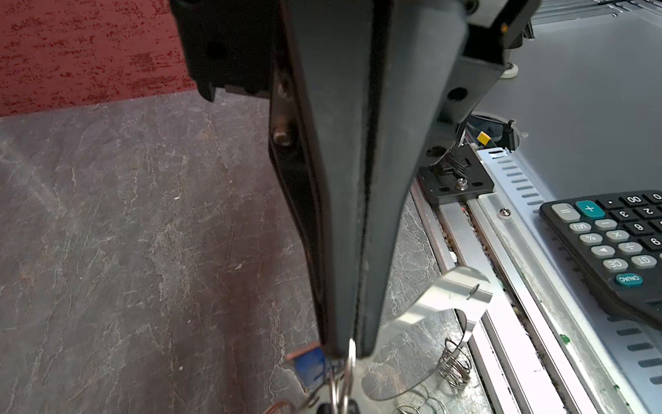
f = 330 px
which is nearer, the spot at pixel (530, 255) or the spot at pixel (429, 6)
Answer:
The spot at pixel (429, 6), by the look of it.
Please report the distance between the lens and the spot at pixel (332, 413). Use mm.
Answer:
I'd say 83 millimetres.
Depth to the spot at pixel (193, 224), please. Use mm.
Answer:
That's 364 millimetres.
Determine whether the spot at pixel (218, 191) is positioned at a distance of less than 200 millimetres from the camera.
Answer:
no
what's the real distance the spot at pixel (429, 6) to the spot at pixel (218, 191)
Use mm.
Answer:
It's about 357 millimetres.
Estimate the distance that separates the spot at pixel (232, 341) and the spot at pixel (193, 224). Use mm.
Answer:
Approximately 150 millimetres.
